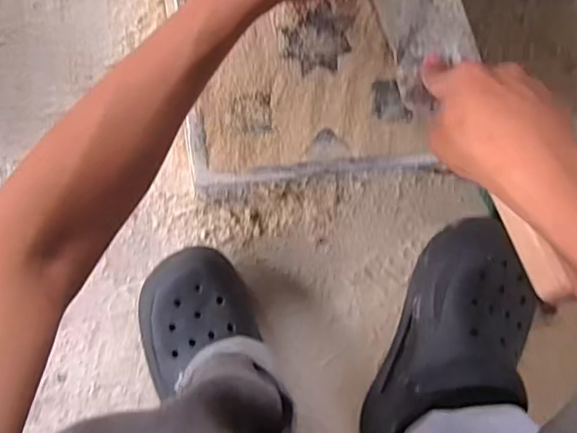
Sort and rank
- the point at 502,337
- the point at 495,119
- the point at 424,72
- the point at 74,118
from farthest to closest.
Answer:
the point at 502,337
the point at 424,72
the point at 495,119
the point at 74,118

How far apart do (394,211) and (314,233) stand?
0.09m

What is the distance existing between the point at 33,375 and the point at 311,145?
0.914 ft

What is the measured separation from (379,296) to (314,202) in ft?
0.41

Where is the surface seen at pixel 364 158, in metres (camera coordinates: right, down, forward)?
(0.062, -0.052, 0.464)

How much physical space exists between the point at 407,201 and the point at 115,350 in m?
0.35

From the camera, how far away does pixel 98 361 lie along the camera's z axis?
58.6 cm

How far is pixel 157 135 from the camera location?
0.33 meters

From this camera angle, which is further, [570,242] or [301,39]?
[301,39]

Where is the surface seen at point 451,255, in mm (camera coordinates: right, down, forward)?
(157, 34, 570)

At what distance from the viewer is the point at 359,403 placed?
0.62 meters

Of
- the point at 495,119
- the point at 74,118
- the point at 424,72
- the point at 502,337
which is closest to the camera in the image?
the point at 74,118

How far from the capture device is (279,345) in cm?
61.0

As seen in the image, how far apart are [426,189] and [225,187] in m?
0.22

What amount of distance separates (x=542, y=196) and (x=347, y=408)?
38.7 centimetres

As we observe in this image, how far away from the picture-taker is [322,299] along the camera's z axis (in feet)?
2.01

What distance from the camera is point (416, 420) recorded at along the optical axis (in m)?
0.56

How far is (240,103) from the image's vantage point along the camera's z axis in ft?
1.46

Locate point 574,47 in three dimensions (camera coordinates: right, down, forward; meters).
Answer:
(0.304, -0.187, 0.606)

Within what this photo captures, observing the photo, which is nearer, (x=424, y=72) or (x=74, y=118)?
(x=74, y=118)

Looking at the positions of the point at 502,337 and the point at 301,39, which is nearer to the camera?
the point at 301,39

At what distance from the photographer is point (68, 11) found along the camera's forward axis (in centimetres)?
52.8

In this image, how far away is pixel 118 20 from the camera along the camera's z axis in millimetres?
537
